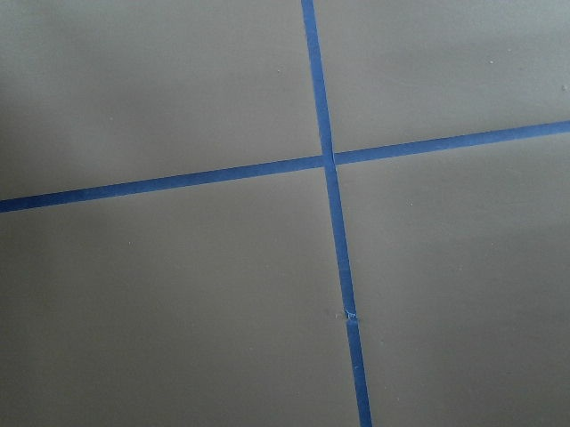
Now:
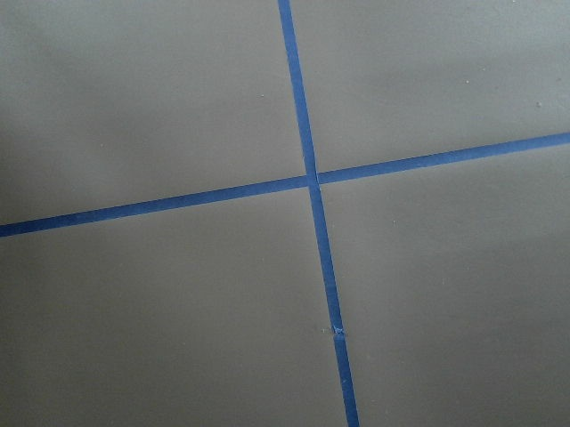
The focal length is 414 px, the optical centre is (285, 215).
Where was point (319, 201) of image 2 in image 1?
[334, 182]
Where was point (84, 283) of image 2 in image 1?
[91, 261]
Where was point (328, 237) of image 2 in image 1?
[343, 220]
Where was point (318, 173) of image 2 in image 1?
[334, 153]
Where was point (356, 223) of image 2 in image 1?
[372, 206]
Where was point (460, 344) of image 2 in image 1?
[475, 333]
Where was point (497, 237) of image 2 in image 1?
[517, 224]
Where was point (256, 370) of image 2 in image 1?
[266, 354]
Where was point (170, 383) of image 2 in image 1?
[178, 366]
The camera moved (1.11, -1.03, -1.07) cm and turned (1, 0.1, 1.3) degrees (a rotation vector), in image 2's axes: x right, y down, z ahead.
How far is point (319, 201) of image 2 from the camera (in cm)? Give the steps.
In image 1: (334, 182)
Lens distortion: small
Corrected for the turn = (334, 182) rotated by (-1, -0.1, -1.3) degrees = (333, 188)
Parallax in x = 333 − 319 = 14 px
Pixels from centre = 333 − 285 = 48 px
Depth = (focal length × move right − pixels from centre × move ahead) / parallax = (414 × 1.11 − 48 × (-1.07)) / 14 = (459.54 − (-51.36)) / 14 = 510.9 / 14 = 36.5 cm
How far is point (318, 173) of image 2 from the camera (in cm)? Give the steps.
In image 1: (334, 153)
Lens distortion: small
Corrected for the turn = (334, 153) rotated by (-1, -0.1, -1.3) degrees = (332, 159)
Parallax in x = 332 − 318 = 14 px
Pixels from centre = 332 − 285 = 47 px
Depth = (focal length × move right − pixels from centre × move ahead) / parallax = (414 × 1.11 − 47 × (-1.07)) / 14 = (459.54 − (-50.29)) / 14 = 509.83 / 14 = 36.4 cm
